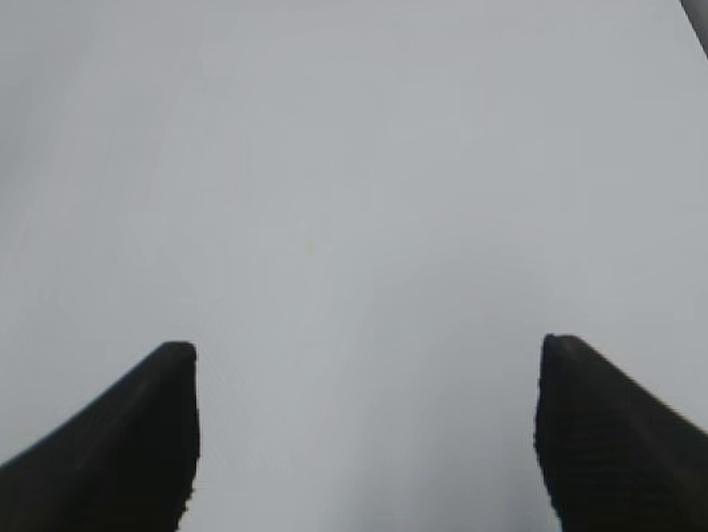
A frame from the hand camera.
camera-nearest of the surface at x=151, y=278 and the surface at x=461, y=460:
the surface at x=461, y=460
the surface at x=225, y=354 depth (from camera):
40.9 cm
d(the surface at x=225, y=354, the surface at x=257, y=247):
8.4 cm
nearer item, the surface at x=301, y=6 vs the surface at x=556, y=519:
the surface at x=556, y=519
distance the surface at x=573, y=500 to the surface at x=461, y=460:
26.8 cm
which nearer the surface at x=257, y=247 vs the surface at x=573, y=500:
the surface at x=573, y=500
